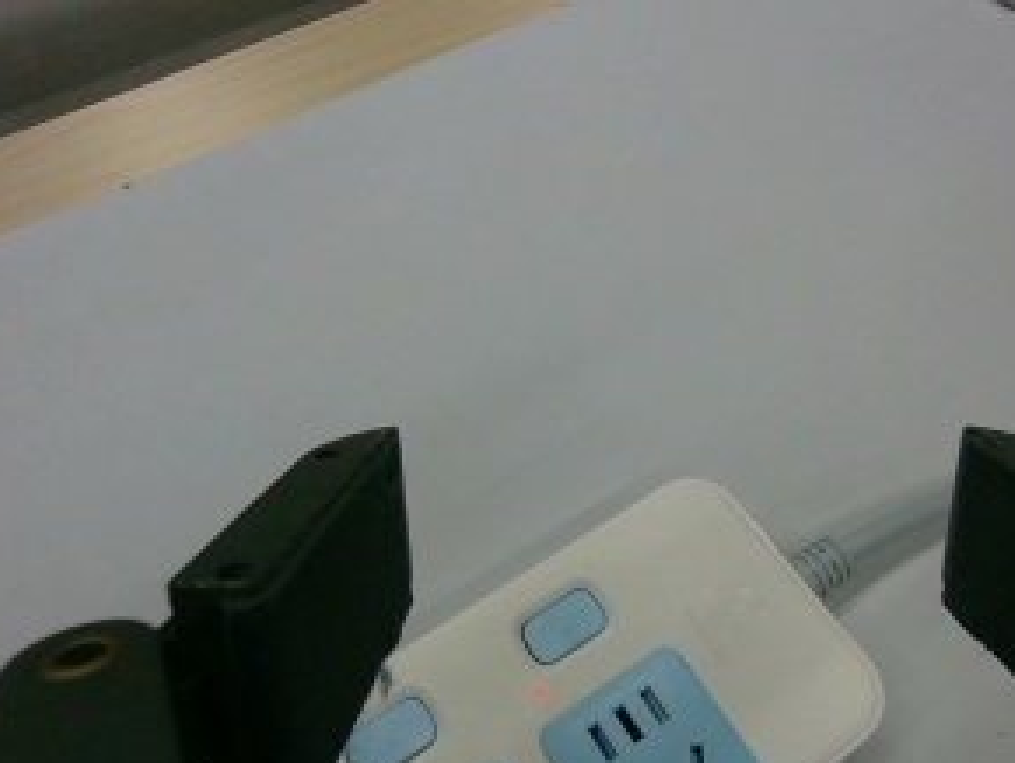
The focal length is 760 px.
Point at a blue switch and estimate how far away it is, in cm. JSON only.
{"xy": [572, 621], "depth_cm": 16.7}
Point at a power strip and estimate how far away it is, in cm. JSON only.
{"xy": [642, 694], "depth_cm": 15.9}
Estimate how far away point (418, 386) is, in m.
0.24
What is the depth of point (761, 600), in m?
0.17
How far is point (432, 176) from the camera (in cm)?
29.1
